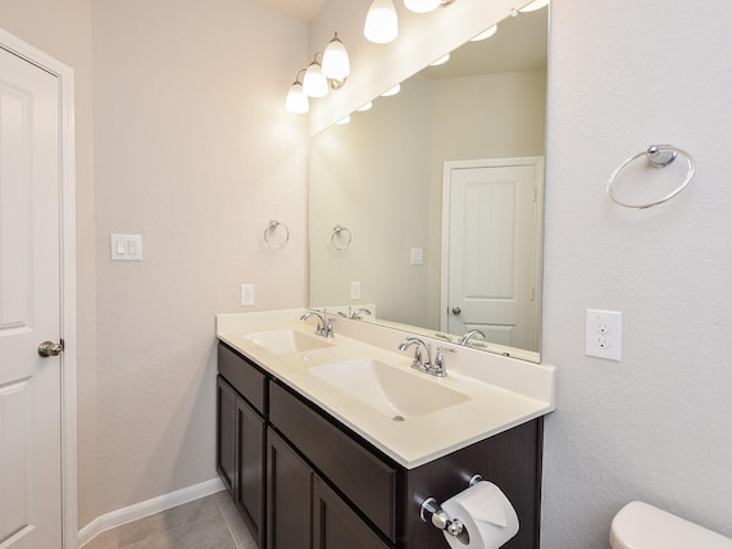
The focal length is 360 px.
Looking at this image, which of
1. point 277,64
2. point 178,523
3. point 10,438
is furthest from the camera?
point 277,64

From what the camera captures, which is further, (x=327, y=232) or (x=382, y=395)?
(x=327, y=232)

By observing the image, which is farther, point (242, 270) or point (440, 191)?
point (242, 270)

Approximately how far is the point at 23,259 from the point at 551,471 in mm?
1896

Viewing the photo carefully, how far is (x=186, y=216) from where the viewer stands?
5.93 ft

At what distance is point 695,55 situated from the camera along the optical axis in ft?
2.53

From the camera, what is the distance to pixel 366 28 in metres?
1.46

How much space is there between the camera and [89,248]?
5.08 ft

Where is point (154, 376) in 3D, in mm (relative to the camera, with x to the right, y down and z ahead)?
(-1068, 513, 1764)

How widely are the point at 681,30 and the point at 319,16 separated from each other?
1855mm

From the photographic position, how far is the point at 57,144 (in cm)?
136

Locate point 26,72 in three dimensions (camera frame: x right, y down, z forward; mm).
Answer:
(-1231, -731, 1252)

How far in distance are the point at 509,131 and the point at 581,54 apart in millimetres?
255

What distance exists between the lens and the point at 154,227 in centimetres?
173

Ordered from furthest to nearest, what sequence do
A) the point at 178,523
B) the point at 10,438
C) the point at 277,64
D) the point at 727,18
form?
the point at 277,64 → the point at 178,523 → the point at 10,438 → the point at 727,18

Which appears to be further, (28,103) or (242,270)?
(242,270)

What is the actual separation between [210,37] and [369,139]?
1.01 metres

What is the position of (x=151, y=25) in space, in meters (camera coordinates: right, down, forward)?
(-1.04, -1.20, 1.69)

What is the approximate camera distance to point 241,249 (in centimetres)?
198

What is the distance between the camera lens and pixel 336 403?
0.99 meters

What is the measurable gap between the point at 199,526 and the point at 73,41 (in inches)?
87.8

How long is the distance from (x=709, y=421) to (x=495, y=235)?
676mm

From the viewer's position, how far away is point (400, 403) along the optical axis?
51.2 inches
